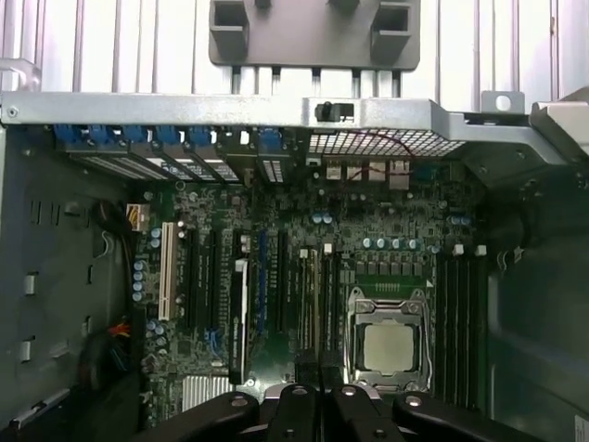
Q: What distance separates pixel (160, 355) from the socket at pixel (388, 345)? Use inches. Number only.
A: 8.0
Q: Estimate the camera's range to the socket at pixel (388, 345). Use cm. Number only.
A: 32.2
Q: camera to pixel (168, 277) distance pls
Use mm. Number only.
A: 319
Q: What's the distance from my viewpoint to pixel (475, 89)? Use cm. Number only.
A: 36.4
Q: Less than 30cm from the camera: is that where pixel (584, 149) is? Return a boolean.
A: true
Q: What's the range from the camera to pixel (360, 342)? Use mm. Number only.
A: 325
